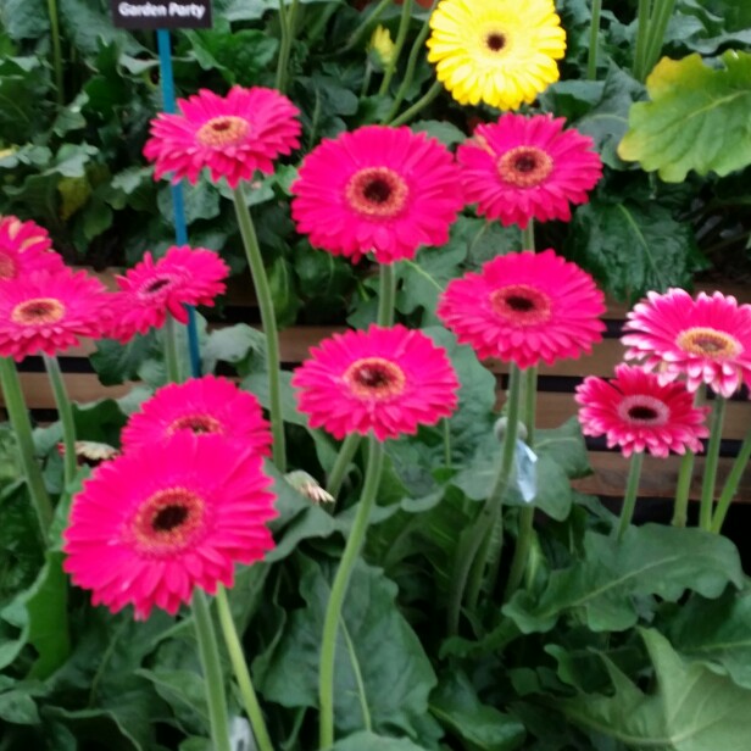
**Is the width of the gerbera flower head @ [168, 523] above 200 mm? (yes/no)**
No

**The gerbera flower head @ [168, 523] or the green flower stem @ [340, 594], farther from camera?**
The green flower stem, it's more distant.

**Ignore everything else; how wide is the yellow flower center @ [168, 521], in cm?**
3.4 cm or so.

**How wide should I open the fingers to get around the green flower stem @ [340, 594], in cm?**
Close to 0.6 cm.

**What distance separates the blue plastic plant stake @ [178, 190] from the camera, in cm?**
About 89.1 cm.

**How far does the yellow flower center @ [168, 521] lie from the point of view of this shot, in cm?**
Close to 59.2 cm.

